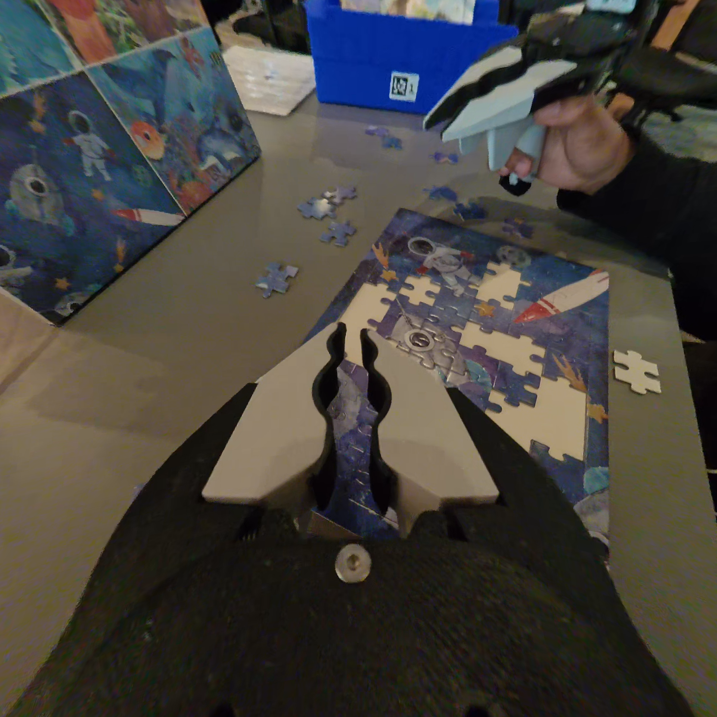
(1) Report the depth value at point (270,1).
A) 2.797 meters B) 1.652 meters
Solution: B) 1.652 meters
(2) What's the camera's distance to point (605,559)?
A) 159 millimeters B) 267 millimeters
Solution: A) 159 millimeters
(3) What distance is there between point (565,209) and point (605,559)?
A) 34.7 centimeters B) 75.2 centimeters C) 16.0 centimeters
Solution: A) 34.7 centimeters
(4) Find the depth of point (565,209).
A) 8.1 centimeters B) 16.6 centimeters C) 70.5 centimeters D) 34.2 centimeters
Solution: D) 34.2 centimeters
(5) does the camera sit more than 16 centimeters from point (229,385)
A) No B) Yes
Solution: B) Yes
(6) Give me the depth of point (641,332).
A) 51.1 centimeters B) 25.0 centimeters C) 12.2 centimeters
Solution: B) 25.0 centimeters
